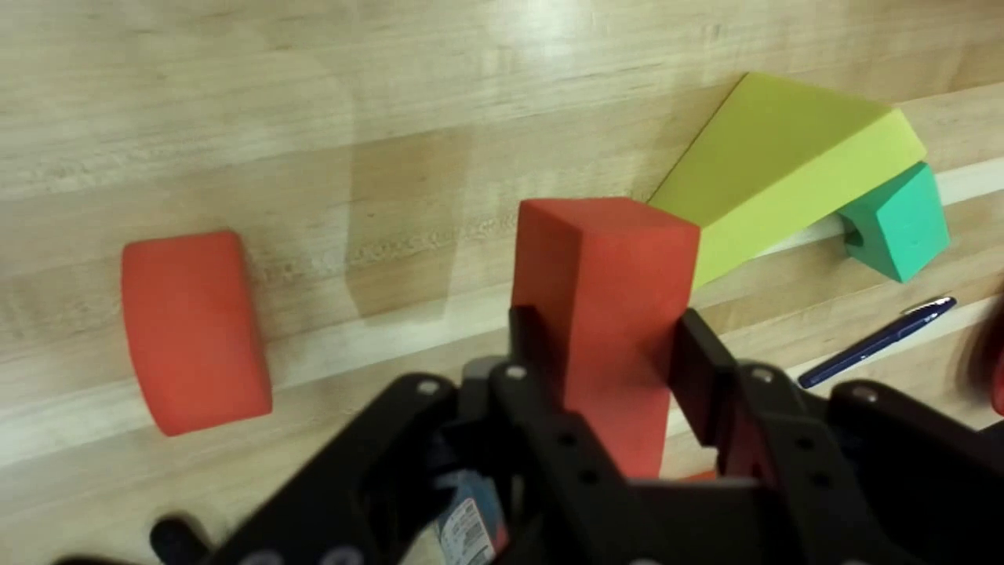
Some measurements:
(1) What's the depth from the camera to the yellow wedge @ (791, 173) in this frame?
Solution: 23.1 centimeters
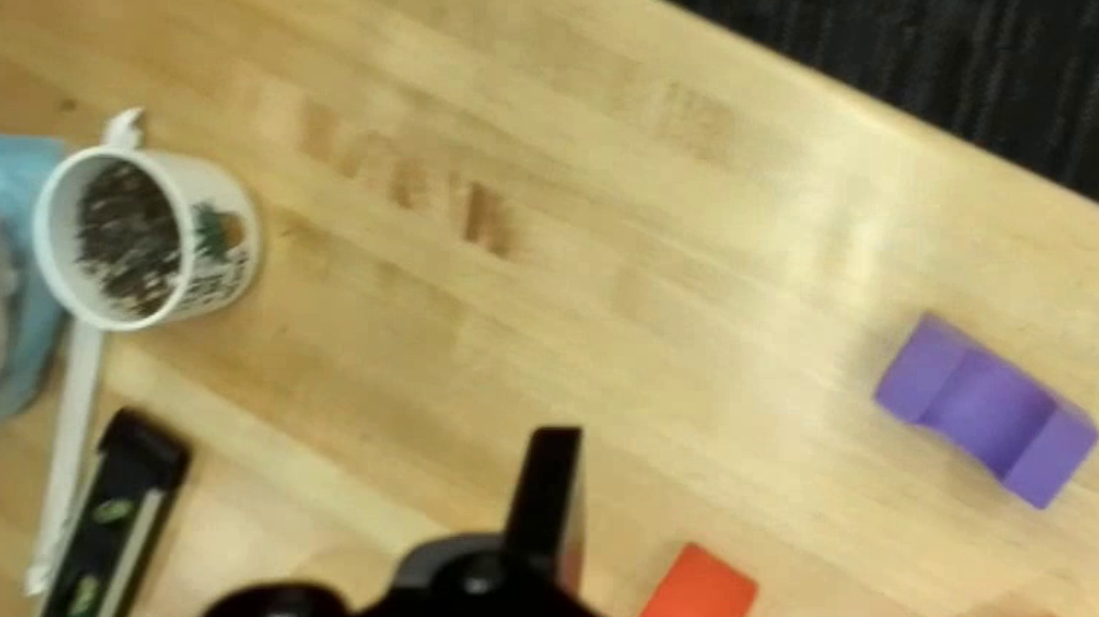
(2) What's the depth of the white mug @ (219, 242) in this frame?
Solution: 47.2 centimeters
